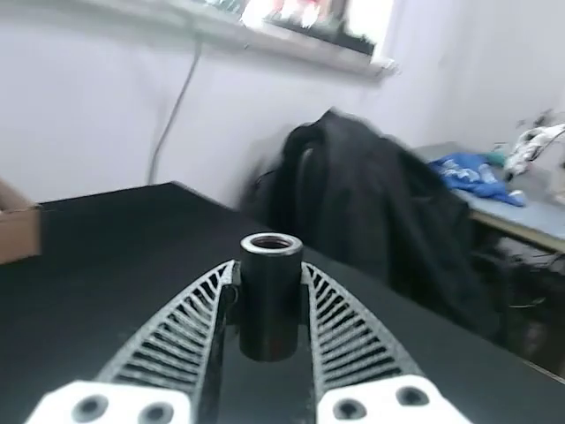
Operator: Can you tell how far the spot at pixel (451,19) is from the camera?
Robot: roughly 1322 millimeters
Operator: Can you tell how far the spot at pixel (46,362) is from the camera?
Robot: roughly 285 millimeters
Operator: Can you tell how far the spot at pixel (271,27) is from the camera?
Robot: roughly 675 millimeters
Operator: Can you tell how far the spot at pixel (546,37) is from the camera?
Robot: roughly 1733 millimeters
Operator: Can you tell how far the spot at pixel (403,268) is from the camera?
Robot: roughly 807 millimeters
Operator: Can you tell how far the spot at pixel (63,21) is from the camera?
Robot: roughly 451 millimeters
